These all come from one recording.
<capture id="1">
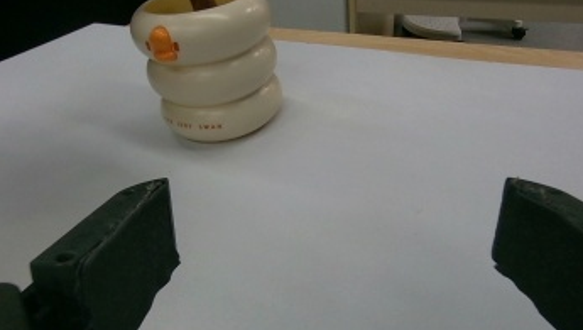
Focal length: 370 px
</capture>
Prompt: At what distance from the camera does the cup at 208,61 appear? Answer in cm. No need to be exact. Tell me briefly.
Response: Roughly 25 cm.

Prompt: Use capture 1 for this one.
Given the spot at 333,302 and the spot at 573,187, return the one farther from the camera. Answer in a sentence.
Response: The spot at 573,187 is farther.

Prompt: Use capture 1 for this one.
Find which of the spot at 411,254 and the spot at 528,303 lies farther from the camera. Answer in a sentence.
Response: The spot at 411,254, it's more distant.

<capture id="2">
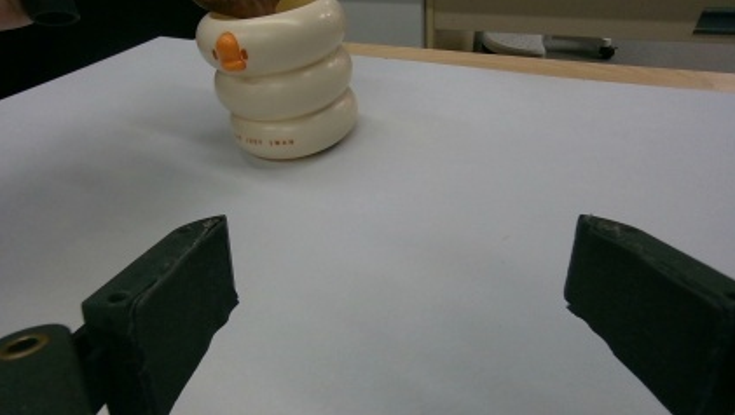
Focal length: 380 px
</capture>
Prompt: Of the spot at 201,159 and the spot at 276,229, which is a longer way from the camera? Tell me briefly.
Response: the spot at 201,159

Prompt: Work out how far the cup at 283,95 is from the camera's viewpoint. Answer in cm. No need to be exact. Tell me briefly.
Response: Estimated at 25 cm.

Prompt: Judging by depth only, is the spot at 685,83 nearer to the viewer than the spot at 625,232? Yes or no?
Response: no

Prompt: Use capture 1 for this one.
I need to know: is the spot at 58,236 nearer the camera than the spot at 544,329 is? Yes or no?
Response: no

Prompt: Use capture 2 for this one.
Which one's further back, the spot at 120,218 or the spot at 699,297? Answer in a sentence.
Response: That's the spot at 120,218.

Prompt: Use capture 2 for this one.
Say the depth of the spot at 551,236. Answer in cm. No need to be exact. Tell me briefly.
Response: 20 cm from the camera.

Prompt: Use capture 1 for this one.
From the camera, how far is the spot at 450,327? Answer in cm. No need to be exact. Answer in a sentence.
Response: That's 16 cm.

